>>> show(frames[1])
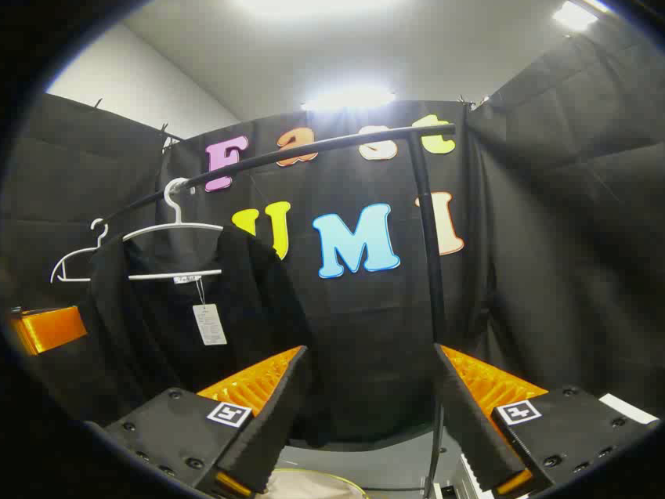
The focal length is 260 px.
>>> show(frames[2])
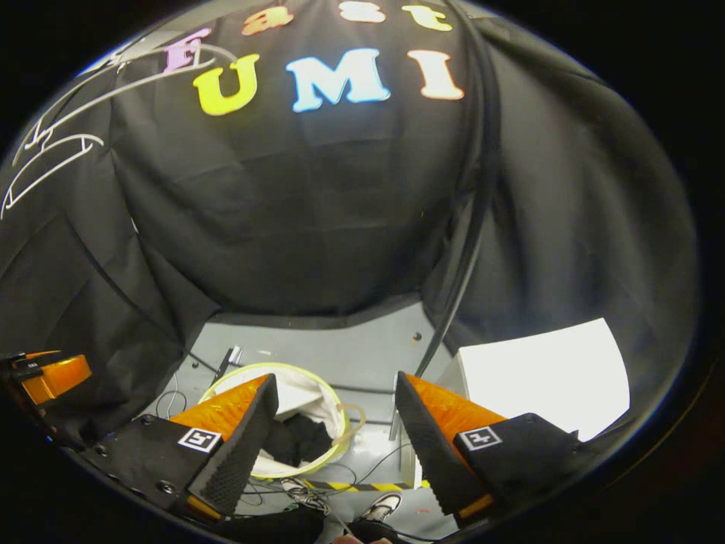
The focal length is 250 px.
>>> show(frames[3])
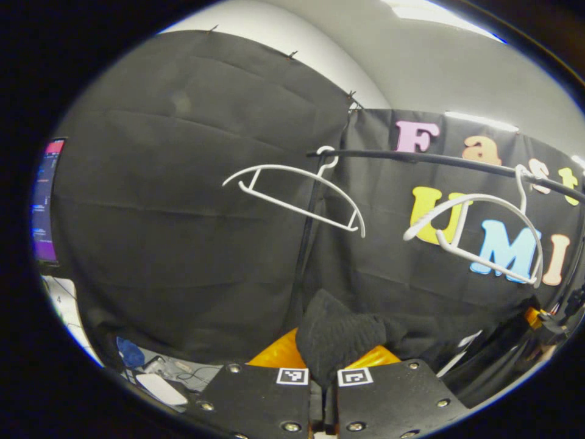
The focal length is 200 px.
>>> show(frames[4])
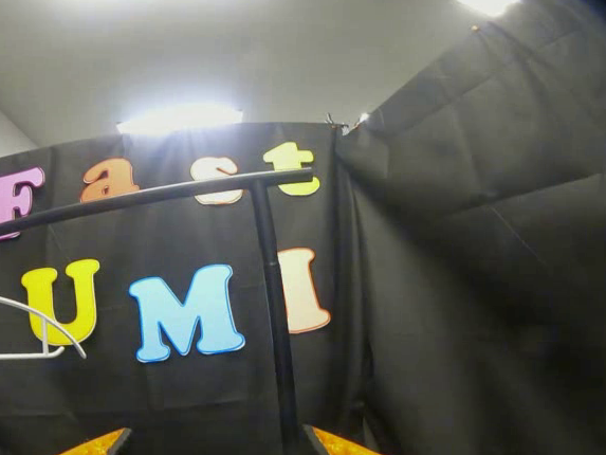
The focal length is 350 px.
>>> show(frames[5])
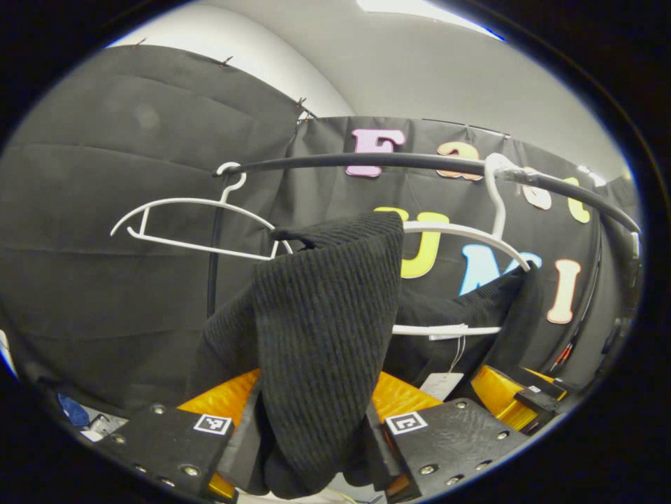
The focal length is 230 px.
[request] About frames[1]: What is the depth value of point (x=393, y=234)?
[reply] about 40.2 inches
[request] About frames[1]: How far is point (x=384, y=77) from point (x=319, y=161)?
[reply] about 85.7 inches
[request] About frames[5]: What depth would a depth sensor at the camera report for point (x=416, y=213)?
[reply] about 38.3 inches
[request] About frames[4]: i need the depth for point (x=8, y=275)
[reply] about 33.5 inches
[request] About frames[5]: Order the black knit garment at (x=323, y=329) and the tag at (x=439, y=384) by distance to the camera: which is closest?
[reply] the black knit garment
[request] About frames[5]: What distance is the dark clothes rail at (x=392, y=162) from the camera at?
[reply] about 9.1 inches
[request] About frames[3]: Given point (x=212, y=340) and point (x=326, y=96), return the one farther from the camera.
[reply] point (x=326, y=96)
